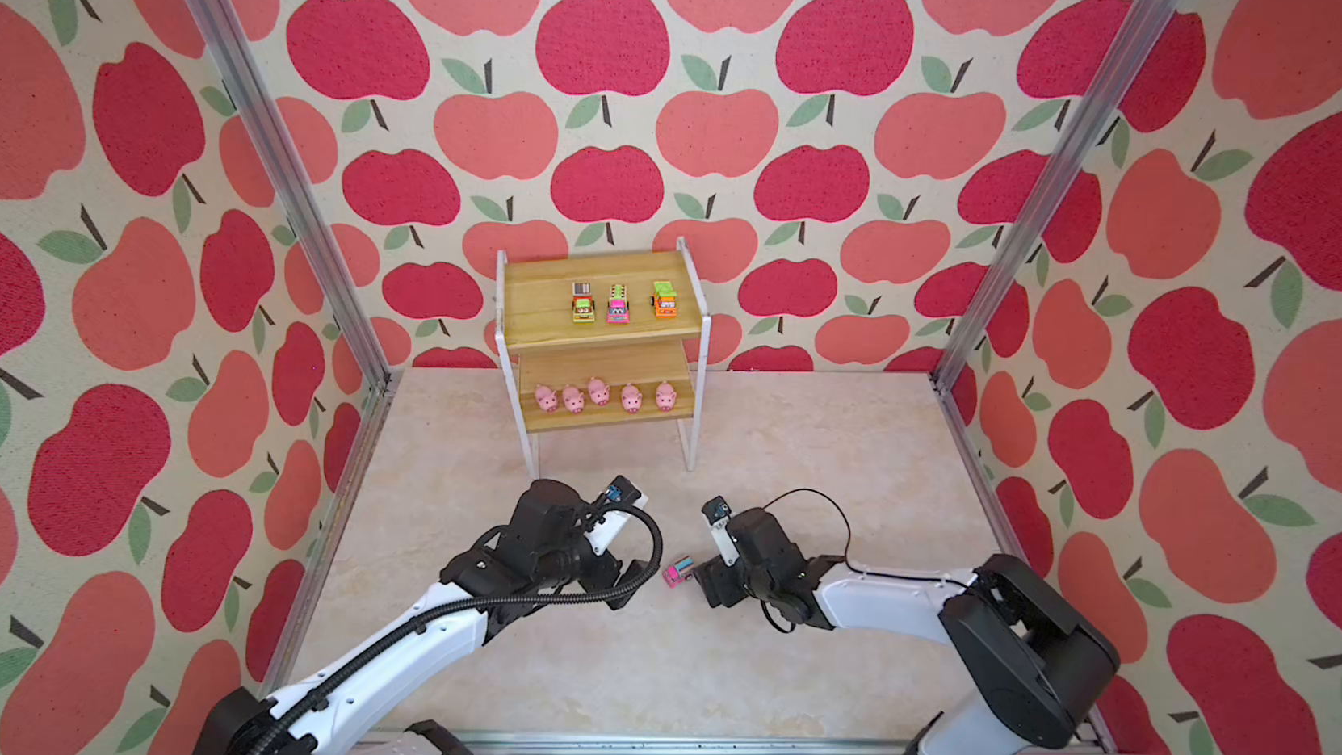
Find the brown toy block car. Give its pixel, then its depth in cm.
(584, 305), 82.5 cm
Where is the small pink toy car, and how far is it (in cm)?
(618, 313), 82.1 cm
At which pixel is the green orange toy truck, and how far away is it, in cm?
(664, 301), 83.1 cm
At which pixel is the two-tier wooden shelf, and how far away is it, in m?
(587, 345), 0.816 m
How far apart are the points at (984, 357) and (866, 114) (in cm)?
53.3
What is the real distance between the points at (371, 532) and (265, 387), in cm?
28.8
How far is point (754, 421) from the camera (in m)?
1.159
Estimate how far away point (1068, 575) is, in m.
0.931
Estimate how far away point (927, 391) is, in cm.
123.4
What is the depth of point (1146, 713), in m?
0.780
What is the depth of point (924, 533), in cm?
100.2
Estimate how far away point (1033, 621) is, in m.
0.516
